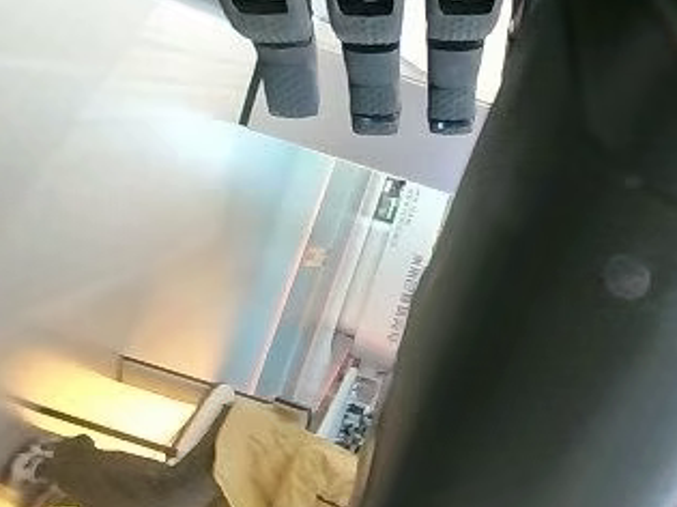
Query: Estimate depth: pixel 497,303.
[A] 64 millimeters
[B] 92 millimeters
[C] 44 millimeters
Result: [A] 64 millimeters
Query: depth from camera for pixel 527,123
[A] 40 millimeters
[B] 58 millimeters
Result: [B] 58 millimeters
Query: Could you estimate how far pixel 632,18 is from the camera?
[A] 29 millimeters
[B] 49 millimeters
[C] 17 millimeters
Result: [B] 49 millimeters
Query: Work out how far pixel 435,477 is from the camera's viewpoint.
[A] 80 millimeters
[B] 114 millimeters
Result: [A] 80 millimeters
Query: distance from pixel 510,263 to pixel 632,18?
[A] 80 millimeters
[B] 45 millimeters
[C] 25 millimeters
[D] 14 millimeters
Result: [C] 25 millimeters
